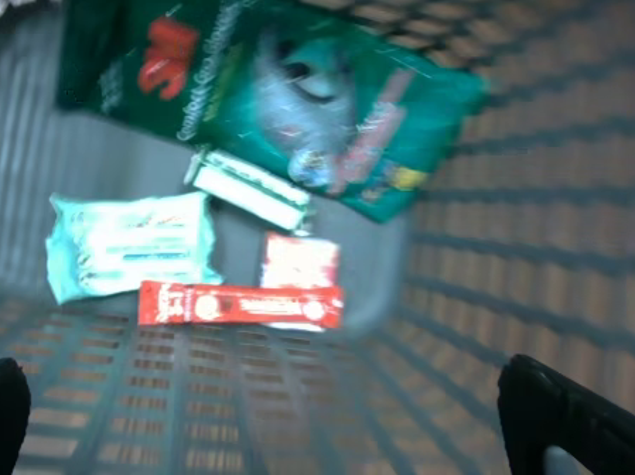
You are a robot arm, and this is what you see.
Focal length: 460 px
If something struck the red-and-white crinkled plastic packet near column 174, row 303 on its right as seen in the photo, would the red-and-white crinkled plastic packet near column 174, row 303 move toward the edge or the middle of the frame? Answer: the edge
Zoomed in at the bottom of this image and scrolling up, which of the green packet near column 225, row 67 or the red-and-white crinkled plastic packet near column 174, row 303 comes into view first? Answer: the red-and-white crinkled plastic packet
